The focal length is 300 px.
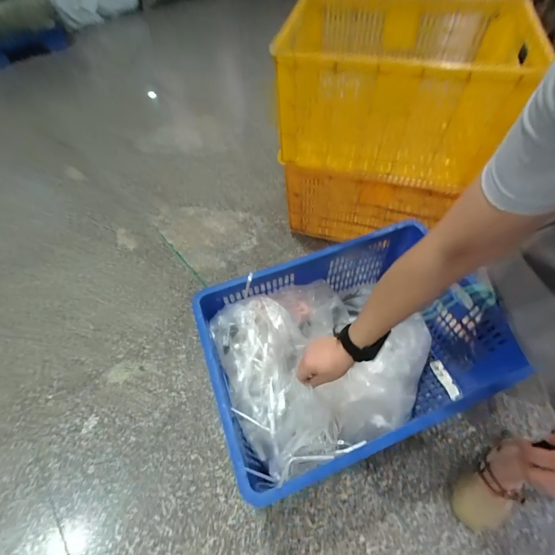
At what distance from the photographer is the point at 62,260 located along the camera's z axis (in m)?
1.178

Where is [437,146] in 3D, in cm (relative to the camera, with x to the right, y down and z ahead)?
(39.0, -32.0, 72.9)

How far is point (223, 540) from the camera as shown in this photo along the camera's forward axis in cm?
65.6

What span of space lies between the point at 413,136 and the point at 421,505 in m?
0.880

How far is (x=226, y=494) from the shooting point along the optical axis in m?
0.707

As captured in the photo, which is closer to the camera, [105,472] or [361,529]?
[361,529]

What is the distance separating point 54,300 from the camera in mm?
1063

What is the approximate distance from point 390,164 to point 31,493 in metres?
1.248

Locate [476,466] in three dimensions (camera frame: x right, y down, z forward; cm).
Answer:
(46.9, 44.6, 70.2)

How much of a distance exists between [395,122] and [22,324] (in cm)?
130.7

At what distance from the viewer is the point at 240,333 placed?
65.1 cm

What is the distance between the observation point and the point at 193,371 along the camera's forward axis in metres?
0.879

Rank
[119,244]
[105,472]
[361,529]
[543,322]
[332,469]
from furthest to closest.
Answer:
[119,244], [105,472], [361,529], [543,322], [332,469]

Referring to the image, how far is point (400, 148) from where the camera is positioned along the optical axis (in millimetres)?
787

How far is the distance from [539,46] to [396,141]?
0.314m

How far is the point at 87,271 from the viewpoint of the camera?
1.123 m

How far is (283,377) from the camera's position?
58.4 cm

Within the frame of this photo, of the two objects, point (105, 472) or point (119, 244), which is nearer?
point (105, 472)

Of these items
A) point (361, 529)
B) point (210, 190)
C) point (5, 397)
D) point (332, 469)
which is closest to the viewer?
point (332, 469)

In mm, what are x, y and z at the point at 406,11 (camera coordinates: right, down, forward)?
(376, -778, 871)

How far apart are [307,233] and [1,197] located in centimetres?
157.0

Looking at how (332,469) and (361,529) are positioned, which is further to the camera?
(361,529)

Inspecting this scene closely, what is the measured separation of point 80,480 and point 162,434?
21.1cm
